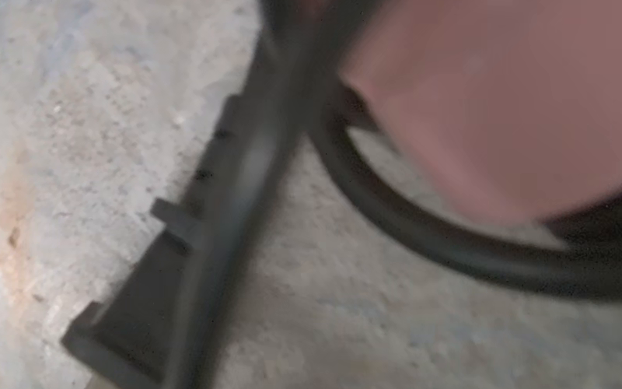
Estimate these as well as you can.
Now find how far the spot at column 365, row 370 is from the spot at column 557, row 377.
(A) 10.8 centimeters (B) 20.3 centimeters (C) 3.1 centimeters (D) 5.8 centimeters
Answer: C
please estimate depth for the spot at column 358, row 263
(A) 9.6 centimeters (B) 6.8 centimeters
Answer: A
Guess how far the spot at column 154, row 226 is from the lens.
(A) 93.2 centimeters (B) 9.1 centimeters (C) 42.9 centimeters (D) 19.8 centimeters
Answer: B
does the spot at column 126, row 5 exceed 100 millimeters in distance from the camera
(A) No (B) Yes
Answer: A
